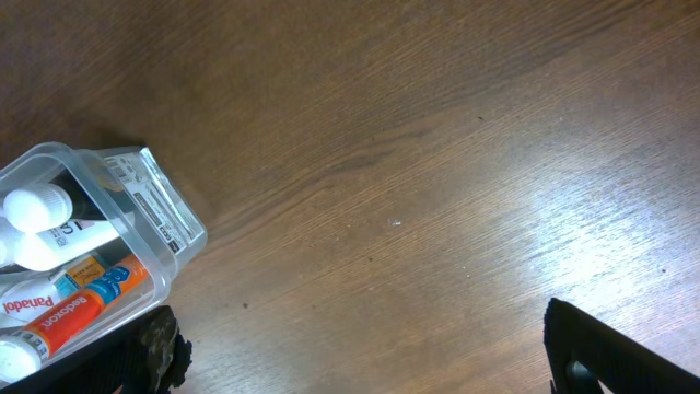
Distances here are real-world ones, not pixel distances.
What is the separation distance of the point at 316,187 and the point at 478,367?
0.819 feet

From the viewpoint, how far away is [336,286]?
0.352 metres

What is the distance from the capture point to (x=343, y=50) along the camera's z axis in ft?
0.967

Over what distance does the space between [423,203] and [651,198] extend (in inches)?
7.72

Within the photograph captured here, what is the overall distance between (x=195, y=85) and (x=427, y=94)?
202mm

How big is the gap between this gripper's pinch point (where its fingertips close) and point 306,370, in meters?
0.329

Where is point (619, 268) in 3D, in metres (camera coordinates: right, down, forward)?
(0.252, 0.067, 0.325)

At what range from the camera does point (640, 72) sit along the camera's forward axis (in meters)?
0.281

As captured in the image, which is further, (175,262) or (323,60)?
(323,60)

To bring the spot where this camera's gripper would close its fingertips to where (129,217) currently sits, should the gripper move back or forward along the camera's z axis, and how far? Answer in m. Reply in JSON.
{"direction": "forward", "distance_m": 0.152}

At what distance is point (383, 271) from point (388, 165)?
10.4cm

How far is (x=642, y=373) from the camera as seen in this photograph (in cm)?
6.0

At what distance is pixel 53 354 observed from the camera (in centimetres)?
24.5

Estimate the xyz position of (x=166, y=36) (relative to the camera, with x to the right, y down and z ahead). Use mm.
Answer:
(-154, -136, 302)

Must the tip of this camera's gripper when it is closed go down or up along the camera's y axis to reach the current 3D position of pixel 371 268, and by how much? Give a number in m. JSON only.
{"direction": "down", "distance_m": 0.036}

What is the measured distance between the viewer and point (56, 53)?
31.3 cm

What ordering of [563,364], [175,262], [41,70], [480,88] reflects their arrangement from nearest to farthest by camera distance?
[563,364] → [175,262] → [480,88] → [41,70]

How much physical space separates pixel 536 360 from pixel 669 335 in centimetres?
12.4

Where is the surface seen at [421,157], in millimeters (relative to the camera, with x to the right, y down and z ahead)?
(66, -34, 312)

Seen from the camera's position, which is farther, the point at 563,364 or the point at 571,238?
the point at 571,238

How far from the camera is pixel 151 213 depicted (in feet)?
0.902

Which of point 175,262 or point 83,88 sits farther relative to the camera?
point 83,88

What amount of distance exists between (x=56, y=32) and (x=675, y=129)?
0.533 m

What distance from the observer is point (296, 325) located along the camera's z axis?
1.207 ft

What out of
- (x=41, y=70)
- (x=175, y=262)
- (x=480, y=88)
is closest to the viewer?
(x=175, y=262)

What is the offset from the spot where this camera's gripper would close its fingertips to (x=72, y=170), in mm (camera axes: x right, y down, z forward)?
(-180, -52, 136)

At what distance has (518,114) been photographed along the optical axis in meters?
0.297
